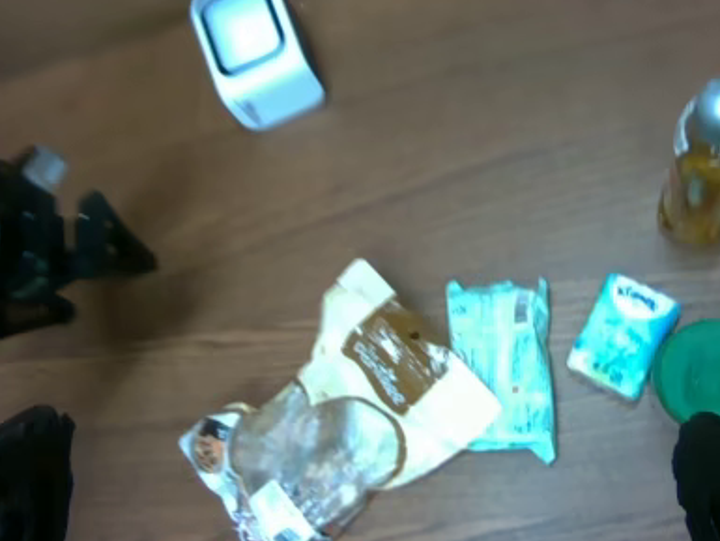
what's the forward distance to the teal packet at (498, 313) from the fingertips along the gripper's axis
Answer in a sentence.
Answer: Along where the gripper points, the separation between its tips and the teal packet at (498, 313) is 31.0 cm.
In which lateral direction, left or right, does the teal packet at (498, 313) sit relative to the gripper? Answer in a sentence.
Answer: The teal packet at (498, 313) lies to the gripper's right.
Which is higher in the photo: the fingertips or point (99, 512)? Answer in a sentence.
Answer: In the photo, the fingertips appear higher than point (99, 512).
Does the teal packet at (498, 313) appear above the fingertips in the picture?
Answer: Yes.
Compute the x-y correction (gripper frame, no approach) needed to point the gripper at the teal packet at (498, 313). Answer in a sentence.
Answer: The in-plane displacement from the gripper axis to the teal packet at (498, 313) amounts to 8.0 cm right and 18.0 cm down.
